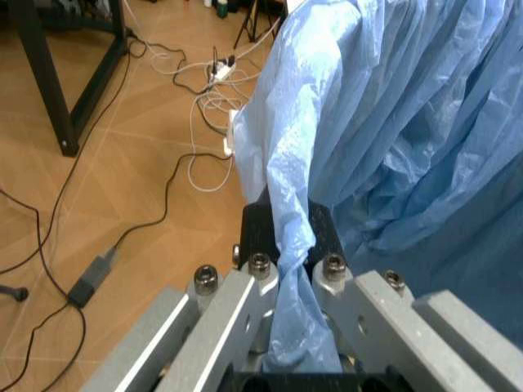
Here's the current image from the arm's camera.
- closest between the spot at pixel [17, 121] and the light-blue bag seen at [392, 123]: light-blue bag seen at [392, 123]
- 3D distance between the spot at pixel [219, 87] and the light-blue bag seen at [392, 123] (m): 1.54
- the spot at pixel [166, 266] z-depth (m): 0.95
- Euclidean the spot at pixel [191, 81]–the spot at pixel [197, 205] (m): 0.71
